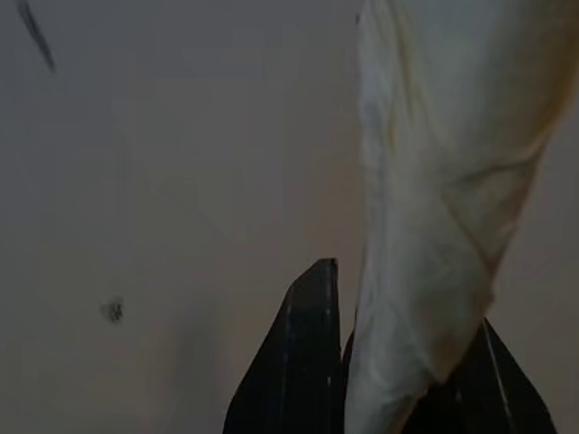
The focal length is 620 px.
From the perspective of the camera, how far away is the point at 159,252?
0.879ft

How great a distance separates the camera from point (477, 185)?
0.059 m

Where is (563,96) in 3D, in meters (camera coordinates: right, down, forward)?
(0.027, -0.012, 0.059)

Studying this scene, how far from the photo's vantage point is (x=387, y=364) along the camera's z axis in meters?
0.065

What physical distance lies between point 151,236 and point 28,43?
3.43 inches

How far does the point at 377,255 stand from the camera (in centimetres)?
6.7

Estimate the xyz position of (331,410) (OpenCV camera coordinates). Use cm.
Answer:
(0.5, 2.2, 7.1)

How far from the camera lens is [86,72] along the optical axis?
22.5cm

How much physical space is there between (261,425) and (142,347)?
0.234 metres

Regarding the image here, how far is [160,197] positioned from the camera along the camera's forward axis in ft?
0.835

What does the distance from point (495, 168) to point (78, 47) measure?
0.636 ft

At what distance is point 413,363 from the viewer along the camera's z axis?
6.4 centimetres

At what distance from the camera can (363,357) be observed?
6.9 centimetres

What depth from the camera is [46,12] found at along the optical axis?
21.3 cm

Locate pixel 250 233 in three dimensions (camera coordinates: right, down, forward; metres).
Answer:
(-0.016, 0.007, 0.269)

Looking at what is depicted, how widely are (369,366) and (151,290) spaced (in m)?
0.222
